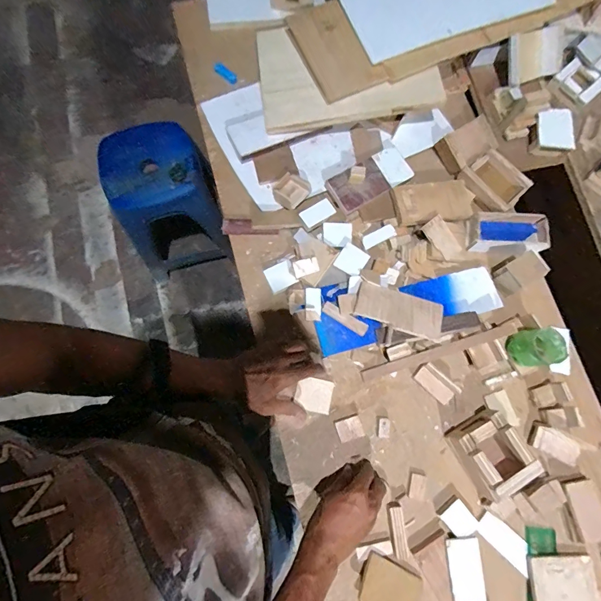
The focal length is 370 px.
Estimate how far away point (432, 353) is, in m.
0.58
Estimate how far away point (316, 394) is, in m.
0.59
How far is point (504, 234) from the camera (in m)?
0.64
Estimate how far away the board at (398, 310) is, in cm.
58.6
